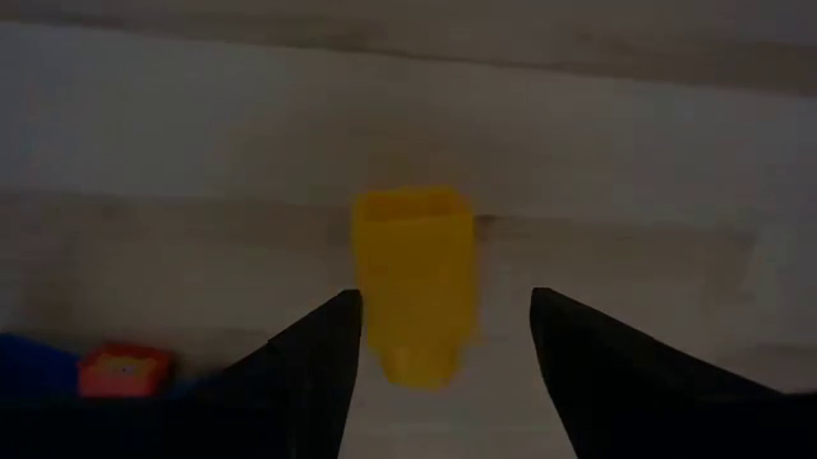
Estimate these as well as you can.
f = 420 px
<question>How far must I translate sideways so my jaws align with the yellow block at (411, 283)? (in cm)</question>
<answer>1.0 centimeters left</answer>
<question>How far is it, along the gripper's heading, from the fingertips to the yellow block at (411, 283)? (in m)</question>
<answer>approx. 0.006 meters</answer>
